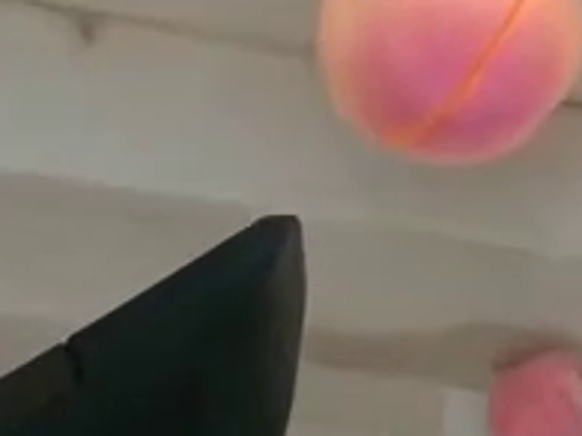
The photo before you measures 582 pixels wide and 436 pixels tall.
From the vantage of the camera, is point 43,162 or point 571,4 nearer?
point 571,4

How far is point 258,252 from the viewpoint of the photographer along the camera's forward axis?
96 millimetres

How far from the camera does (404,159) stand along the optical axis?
23.4 cm

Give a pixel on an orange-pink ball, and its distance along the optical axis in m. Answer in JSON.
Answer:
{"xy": [452, 31], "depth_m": 0.169}

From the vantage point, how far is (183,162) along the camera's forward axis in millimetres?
252

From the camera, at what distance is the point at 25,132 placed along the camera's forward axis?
261mm

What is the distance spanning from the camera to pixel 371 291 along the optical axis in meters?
0.25

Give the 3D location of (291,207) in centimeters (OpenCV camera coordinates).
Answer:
(0.1, -0.3, 24.8)

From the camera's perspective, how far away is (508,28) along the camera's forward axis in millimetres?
169

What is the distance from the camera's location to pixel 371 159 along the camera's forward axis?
237 millimetres

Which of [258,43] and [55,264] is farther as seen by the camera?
[55,264]

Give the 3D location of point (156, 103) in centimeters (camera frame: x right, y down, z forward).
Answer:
(-3.2, -2.8, 24.6)

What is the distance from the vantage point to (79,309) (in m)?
0.28

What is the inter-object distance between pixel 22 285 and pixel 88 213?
0.03 m

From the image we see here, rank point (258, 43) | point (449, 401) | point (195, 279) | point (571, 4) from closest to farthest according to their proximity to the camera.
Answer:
point (195, 279)
point (571, 4)
point (258, 43)
point (449, 401)

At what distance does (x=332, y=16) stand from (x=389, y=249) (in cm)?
7.8

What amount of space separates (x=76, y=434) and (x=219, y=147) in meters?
0.18

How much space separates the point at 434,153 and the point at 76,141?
10.8 cm
